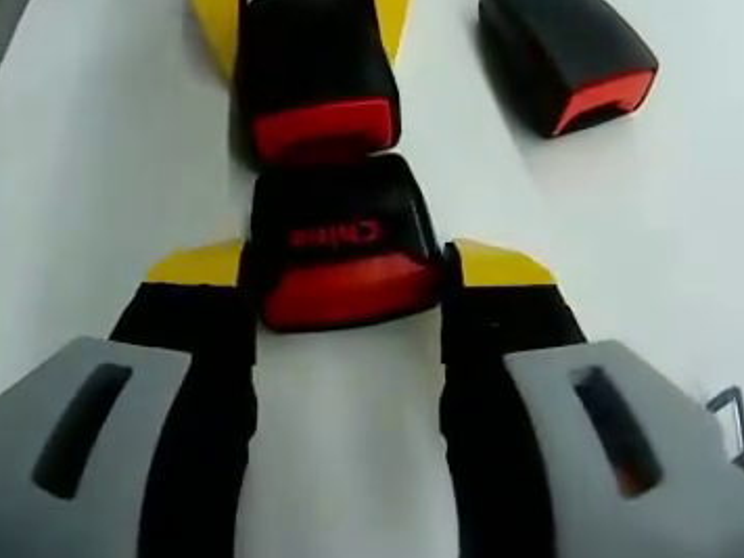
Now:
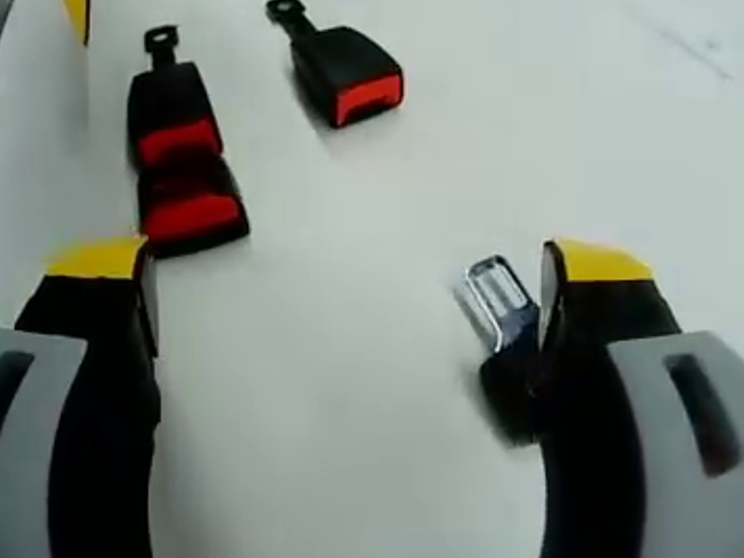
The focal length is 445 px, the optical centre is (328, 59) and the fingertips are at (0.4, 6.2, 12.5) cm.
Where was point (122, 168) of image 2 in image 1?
[219, 125]
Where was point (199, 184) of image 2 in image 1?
[375, 235]
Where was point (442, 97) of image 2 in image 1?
[679, 104]
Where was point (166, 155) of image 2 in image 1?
[305, 145]
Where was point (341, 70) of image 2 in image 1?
[573, 55]
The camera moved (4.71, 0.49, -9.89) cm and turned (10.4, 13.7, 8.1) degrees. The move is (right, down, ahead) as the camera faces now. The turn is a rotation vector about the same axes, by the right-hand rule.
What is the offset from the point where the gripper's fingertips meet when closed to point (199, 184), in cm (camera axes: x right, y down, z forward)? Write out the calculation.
In image 1: (375, 235)
Lens distortion: small
With the camera's turn undone = (375, 235) rotated by (-10.4, -13.7, -8.1) degrees = (300, 334)
Shift in y = 334 - 184 = 150 px
Pixels from centre = 334 - 59 = 275 px
Depth = (focal length × move down - pixels from centre × move ahead) / shift = (445 × 0.49 - 275 × (-9.89)) / 150 = (218.05 - (-2719.75)) / 150 = 2937.8 / 150 = 19.6 cm
Right of the camera ≈ -6.0 cm
Down from the camera ≈ 5.9 cm
From the fingertips = (right, down, depth) - fingertips = (-6.0, 5.9, 19.6) - (0.4, 6.2, 12.5) = (-6.4, -0.3, 7.1) cm
Is that point where the fingertips would close? no
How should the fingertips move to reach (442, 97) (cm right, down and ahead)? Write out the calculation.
In image 1: (679, 104)
Lens distortion: too large to triangulate
Depth by eye ≈ 27.8 cm
Right of the camera ≈ 7.3 cm
Down from the camera ≈ 2.4 cm
From the fingertips = (right, down, depth) - fingertips = (7.3, 2.4, 27.8) - (0.4, 6.2, 12.5) = (6.9, -3.8, 15.3) cm
Is that point where the fingertips would close? no
